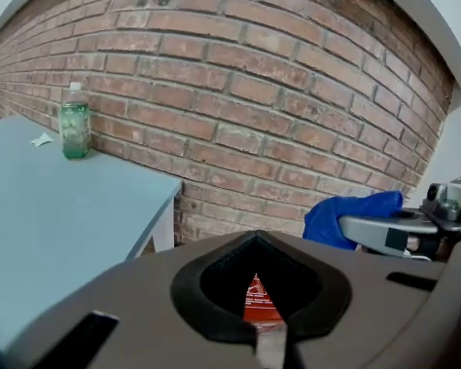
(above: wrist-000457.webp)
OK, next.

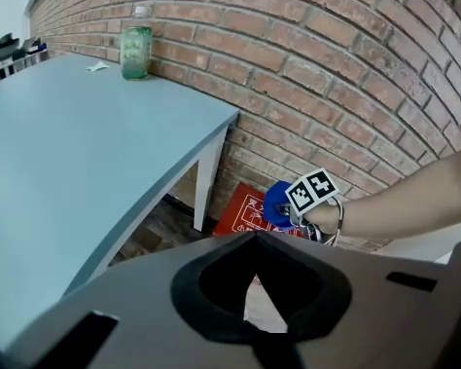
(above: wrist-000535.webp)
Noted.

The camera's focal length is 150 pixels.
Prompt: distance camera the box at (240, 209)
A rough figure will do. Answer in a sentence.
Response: The camera is 0.44 m from the box at (240, 209).

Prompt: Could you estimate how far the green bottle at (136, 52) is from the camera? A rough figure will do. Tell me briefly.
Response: About 0.27 m from the camera.

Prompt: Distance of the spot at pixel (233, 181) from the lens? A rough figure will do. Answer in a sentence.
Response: That's 0.59 m.

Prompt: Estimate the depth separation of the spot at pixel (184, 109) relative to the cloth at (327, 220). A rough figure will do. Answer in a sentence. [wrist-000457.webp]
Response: The spot at pixel (184, 109) sits 0.17 m further back.

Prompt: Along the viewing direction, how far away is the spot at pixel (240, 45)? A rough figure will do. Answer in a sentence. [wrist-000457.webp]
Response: I'd say 0.23 m.

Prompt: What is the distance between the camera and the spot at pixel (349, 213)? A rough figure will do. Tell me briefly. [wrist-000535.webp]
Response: Looks like 0.21 m.

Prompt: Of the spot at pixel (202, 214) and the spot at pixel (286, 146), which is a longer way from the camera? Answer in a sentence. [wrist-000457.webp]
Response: I'd go with the spot at pixel (202, 214).

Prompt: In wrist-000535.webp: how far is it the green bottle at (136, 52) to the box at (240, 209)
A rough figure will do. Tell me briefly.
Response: Looks like 0.53 m.

